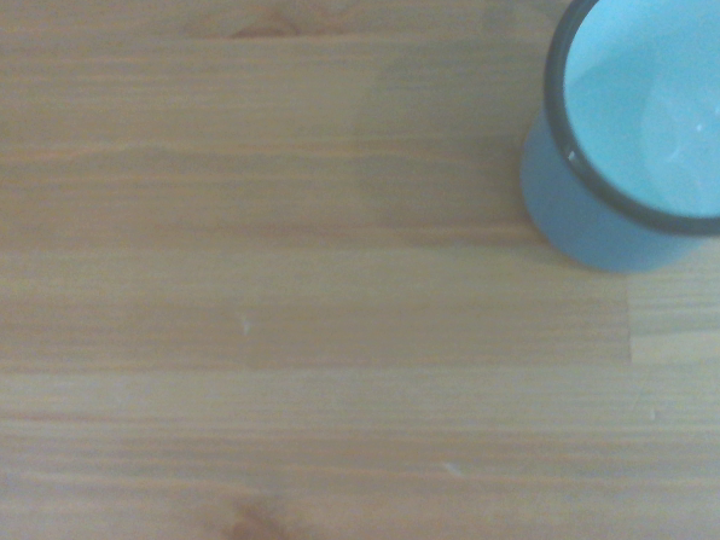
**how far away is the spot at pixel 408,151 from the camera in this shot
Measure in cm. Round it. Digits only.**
31

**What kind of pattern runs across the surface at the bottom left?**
Horizontal wood grain

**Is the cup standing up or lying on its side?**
The cup is standing upright.

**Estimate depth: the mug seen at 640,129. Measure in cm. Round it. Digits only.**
30

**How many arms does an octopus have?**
An octopus has eight arms.

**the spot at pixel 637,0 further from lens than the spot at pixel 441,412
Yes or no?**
No

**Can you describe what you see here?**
A blue cup with a dark rim stands on a pale wooden surface, partly cut off at the top right. The rest of the view is bare wood, with soft shadows near the cup.

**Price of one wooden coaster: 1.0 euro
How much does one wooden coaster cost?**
One wooden coaster costs 1.0 euro.

